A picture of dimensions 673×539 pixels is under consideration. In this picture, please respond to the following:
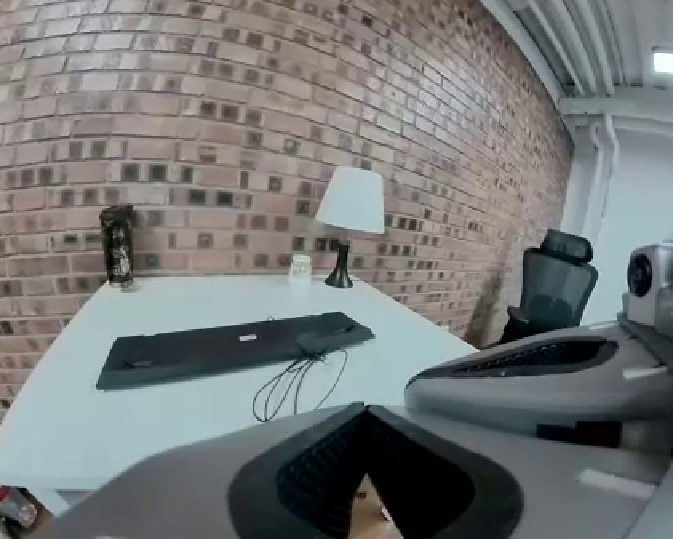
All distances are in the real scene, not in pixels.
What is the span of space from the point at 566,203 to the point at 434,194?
262.4 cm

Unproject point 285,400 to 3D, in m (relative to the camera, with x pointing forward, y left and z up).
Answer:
(0.286, 0.069, -0.169)

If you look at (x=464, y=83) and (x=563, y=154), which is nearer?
(x=464, y=83)

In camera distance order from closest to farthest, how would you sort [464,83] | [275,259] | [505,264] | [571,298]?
[275,259] → [464,83] → [571,298] → [505,264]

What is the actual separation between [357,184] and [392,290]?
574 mm

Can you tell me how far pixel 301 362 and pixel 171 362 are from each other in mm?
190

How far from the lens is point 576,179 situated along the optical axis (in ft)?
6.877

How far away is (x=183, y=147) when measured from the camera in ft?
1.910

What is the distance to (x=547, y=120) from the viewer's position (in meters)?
1.475

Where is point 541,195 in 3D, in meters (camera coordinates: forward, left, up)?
(1.700, -1.811, 0.705)

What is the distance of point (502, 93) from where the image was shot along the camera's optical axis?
3.643 feet

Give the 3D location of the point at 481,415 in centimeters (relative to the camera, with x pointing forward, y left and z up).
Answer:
(5.8, -4.4, -4.4)

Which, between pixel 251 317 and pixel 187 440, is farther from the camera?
pixel 251 317

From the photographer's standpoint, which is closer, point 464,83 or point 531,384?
point 531,384

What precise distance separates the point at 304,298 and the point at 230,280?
232 millimetres

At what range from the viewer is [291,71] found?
2.106ft

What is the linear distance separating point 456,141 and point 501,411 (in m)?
1.302

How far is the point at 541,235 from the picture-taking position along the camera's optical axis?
1.902 metres

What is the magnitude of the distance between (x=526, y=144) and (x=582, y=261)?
3.075 ft

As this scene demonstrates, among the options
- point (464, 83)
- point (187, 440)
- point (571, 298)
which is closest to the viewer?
point (187, 440)

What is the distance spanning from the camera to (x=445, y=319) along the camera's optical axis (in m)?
1.376

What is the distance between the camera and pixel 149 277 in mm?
619

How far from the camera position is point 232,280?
2.267 ft
